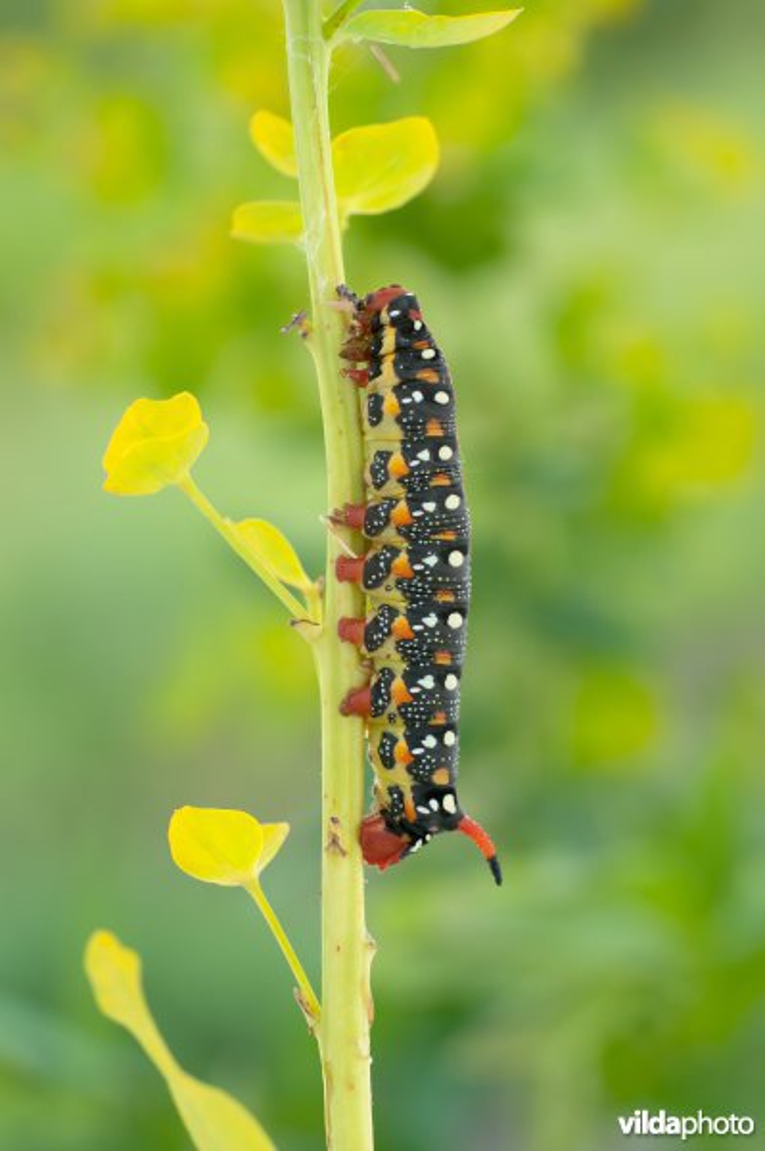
Query: Tell me the distance from the camera to the green stem near (240, 547). (in mm) Answer in JSON.
Result: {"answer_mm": 285}
Query: distance from the yellow leaf near (424, 27) to the point at (441, 520) (mm)? Answer in JSON.
Result: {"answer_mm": 82}
Query: camera to the yellow leaf near (424, 27) longer than camera to the point at (441, 520)? Answer in JSON.
Result: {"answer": false}
Query: For this photo, is the point at (185, 417) or the point at (407, 327) closer to the camera? Answer in JSON.
Result: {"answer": "point at (185, 417)"}
